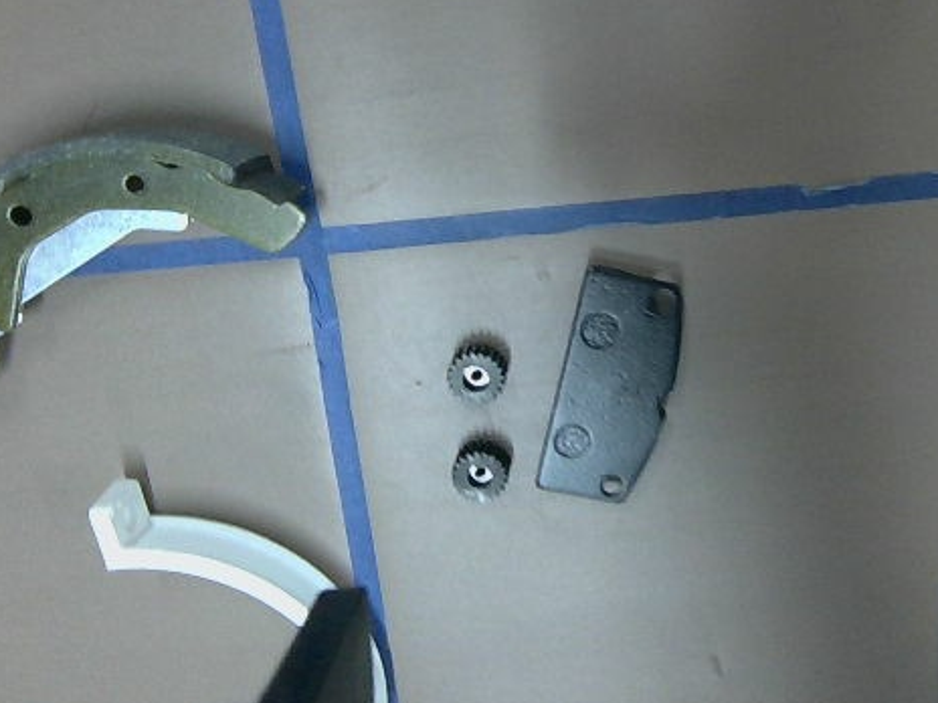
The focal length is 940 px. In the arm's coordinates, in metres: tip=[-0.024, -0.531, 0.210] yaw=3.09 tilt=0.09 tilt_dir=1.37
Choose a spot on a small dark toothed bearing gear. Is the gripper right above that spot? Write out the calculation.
Small dark toothed bearing gear: at (480, 366)
Going straight down, the gripper lands at: (621, 327)
Error right in the image ≈ -0.052 m
Error up in the image ≈ -0.015 m
Image right, in the arm's axes = (cos(yaw), sin(yaw)) = (cos(3.09), sin(3.09)) = (-0.999, 0.052)
Image up, in the arm's axes = (-sin(yaw), cos(yaw)) = (-0.052, -0.999)
Move = error right * image right + error up * image up = -0.052 * (-0.999, 0.052) + (-0.015) * (-0.052, -0.999) = (0.053, 0.012) m
Goal = tip + move = (-0.024, -0.531) + (0.053, 0.012) = (0.029, -0.519) m
Distance to move = sqrt(0.053^2 + 0.012^2) = 0.054 m
Lined up (within 0.02 m)? 0.054 >= 0.02, so no
